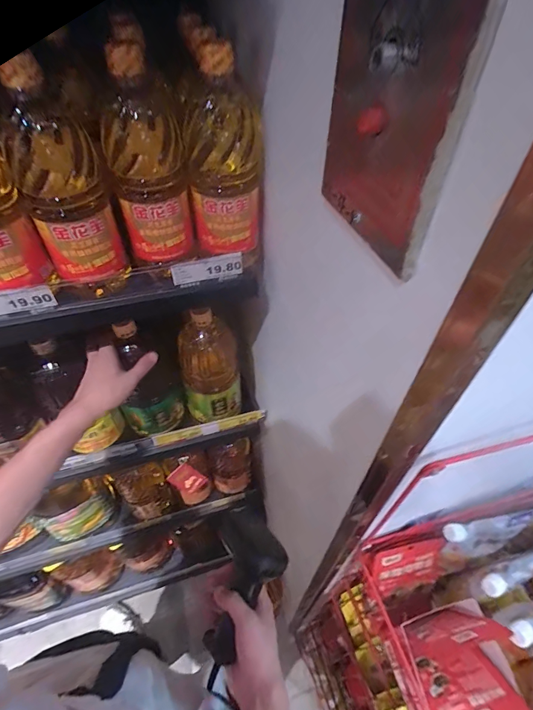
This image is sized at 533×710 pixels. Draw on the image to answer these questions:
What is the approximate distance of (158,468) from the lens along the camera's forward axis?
87.7 centimetres

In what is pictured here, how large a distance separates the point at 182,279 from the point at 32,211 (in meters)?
0.169

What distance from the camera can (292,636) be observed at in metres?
1.244

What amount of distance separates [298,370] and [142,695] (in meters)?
0.503

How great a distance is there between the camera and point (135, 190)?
41.5 cm

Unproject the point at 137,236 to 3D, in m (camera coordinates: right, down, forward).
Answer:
(-0.156, -0.143, 0.454)

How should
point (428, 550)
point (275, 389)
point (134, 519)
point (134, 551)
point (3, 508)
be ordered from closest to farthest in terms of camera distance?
point (3, 508), point (428, 550), point (275, 389), point (134, 519), point (134, 551)

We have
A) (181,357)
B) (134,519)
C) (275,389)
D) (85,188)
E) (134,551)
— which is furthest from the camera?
(134,551)

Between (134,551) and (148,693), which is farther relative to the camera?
(134,551)

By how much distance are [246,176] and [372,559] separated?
485 mm

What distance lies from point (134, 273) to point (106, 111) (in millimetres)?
172

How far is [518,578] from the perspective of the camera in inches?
17.16

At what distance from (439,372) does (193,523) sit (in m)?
1.000

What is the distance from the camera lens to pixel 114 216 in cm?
42.3

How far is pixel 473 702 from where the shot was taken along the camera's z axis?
0.407 m

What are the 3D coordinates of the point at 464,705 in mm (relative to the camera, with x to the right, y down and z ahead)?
(214, 379, 405)

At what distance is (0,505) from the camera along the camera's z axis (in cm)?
42.4

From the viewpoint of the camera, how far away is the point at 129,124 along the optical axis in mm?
353

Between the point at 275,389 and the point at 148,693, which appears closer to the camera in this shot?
the point at 148,693

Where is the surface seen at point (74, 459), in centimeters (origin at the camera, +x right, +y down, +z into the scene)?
(-34.9, 19.0, 68.2)

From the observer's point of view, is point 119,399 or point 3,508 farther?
point 119,399

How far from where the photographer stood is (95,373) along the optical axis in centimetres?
53.4

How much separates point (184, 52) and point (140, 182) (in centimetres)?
14.4
